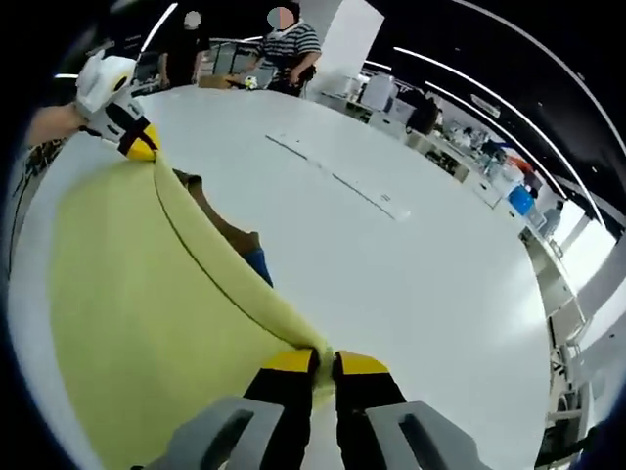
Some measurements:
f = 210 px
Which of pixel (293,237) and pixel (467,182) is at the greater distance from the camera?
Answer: pixel (467,182)
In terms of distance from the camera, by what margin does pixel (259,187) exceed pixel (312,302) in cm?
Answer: 7.7 cm
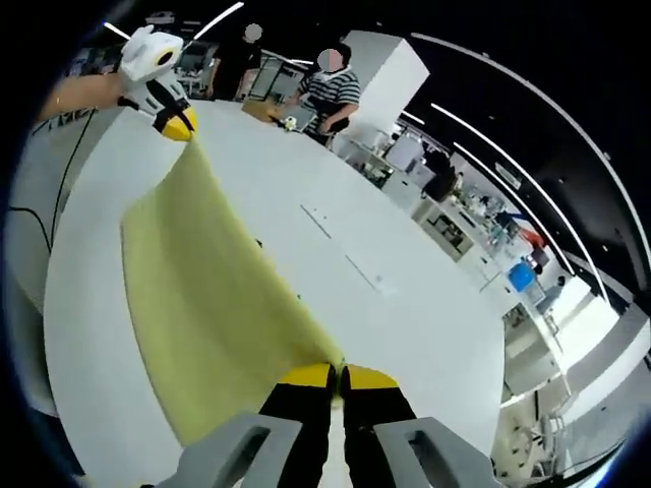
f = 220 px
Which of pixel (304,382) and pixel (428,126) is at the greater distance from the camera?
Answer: pixel (428,126)
